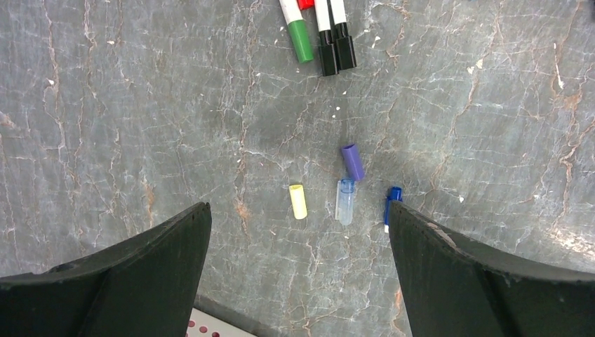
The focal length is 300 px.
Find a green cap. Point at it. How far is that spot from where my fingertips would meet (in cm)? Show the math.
Where the fingertips would meet: pixel (298, 207), depth ≈ 14.9 cm
Green cap: pixel (296, 27), depth ≈ 22.8 cm
Ahead = object depth − fingertip depth = 22.8 − 14.9 = 7.9 cm
Right of the fingertips ≈ -0.2 cm
Down from the fingertips ≈ -12.6 cm
Total distance = √(ahead² + right² + down²) = √(7.9² + (-0.2)² + (-12.6)²) = 14.9 cm
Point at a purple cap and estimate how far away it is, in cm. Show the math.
Pixel: (350, 150)
Edges: (348, 145), (358, 180)
Size in the image = √((358 − 348)² + (180 − 145)²) = 36 px
Physical size ≈ 3.2 cm
Distance from the camera = focal length × physical size ÷ size in the image = 300 × 3.2 ÷ 36 = 26.7 cm
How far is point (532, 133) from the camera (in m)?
0.235
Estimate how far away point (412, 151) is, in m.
0.254
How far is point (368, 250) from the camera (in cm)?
29.0
